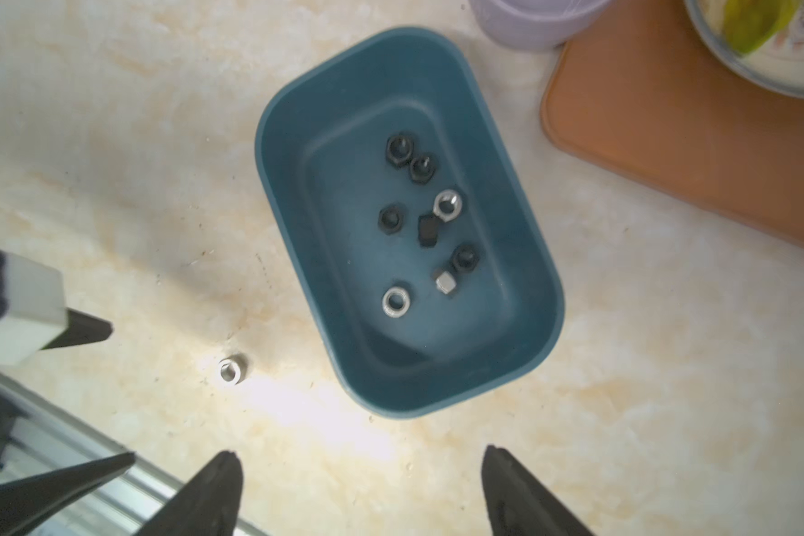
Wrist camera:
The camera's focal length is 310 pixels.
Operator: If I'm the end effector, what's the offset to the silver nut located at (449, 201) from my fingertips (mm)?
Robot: 74 mm to the right, 26 mm up and 207 mm forward.
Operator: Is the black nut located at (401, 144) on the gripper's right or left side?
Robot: Right, no doubt.
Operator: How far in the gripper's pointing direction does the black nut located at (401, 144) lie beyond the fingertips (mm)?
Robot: 227 mm from the fingertips.
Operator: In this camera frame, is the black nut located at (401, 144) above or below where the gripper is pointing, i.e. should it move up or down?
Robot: Shift up.
